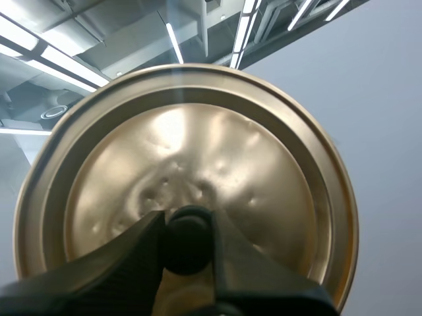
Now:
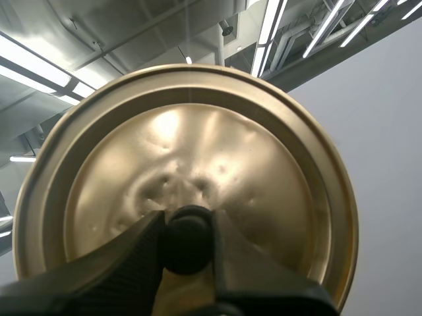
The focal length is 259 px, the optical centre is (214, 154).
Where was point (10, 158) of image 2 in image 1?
out of view
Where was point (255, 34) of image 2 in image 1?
[239, 2]
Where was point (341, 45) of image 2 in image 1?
[326, 19]
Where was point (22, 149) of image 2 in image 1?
out of view
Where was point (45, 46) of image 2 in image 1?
out of view
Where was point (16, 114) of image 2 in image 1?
out of view
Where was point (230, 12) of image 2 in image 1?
out of view
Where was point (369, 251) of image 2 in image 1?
hidden
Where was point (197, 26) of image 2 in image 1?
out of view
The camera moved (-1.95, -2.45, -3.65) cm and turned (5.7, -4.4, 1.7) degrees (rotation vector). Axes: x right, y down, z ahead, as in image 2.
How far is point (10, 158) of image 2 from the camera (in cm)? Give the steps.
In image 1: out of view, so can't triangulate
Depth ~ 272.7 cm
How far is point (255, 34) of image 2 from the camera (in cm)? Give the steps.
In image 1: (239, 2)
Lens distortion: small
Without the rotation = (239, 2) rotated by (-5.7, 4.4, -1.7) degrees = (253, 33)
Disparity in x = 253 - 255 = -2 px, too small to triangulate
Depth ~ 288.1 cm
